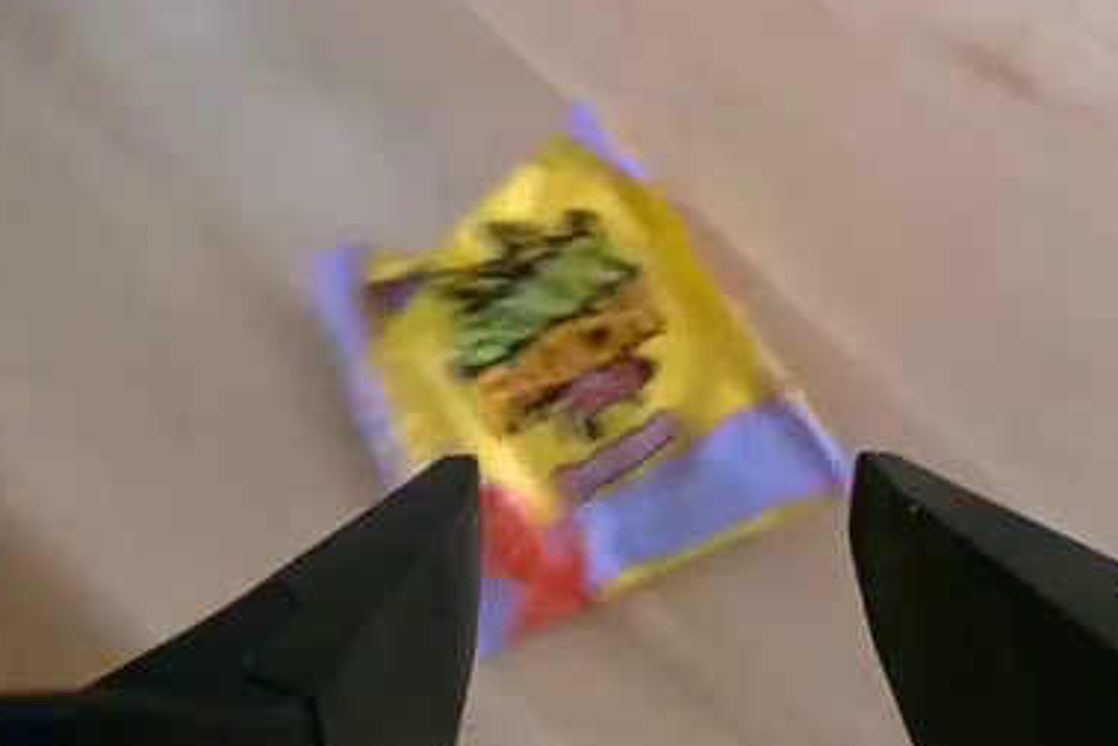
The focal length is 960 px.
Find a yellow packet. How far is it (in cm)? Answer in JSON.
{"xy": [564, 402], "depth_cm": 17.0}
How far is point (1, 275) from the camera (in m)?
0.198
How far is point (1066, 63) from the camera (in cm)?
16.7
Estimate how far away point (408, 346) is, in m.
0.177
